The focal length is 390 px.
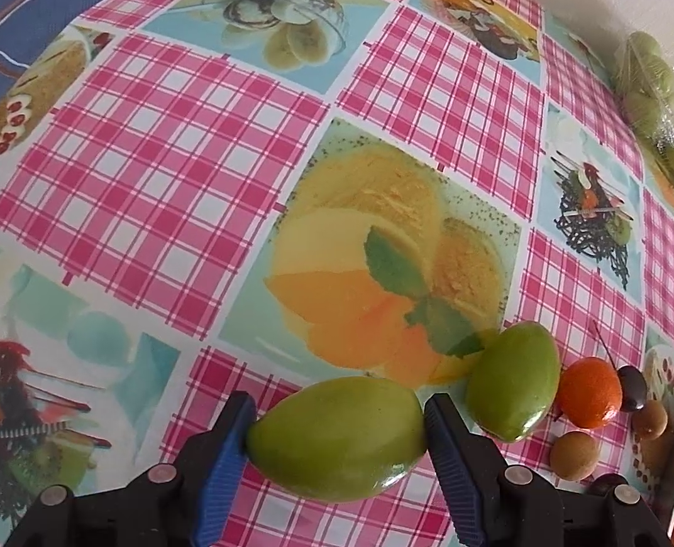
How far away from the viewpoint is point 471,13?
24.8 cm

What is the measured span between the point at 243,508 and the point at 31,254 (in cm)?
13.1

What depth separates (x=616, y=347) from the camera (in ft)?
0.629

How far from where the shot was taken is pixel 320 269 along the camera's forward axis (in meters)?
0.154

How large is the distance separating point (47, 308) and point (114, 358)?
0.036m

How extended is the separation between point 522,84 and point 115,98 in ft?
0.846

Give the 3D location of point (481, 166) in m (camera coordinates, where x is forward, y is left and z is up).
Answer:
(0.194, -0.078, 0.059)

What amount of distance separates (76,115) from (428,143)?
0.176 m

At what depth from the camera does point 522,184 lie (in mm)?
201

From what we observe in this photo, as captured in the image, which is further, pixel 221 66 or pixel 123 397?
pixel 221 66

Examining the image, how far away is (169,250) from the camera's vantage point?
0.454ft

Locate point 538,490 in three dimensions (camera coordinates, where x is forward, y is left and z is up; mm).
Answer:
(66, -44, -46)

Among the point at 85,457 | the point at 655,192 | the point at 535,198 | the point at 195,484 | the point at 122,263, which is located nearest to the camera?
the point at 195,484

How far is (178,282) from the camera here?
5.36 inches

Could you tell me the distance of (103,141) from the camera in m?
0.143

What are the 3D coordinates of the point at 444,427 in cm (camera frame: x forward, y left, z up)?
(9.6, -2.9, -4.1)

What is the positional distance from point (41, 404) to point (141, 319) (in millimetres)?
54

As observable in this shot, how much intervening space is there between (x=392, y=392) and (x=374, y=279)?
6.1 cm

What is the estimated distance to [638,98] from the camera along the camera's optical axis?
25.7cm

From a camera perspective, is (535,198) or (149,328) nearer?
(149,328)

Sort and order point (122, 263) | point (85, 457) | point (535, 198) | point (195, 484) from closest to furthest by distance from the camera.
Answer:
point (195, 484)
point (85, 457)
point (122, 263)
point (535, 198)

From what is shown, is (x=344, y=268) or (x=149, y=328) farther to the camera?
(x=344, y=268)

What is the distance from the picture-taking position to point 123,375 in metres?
0.121
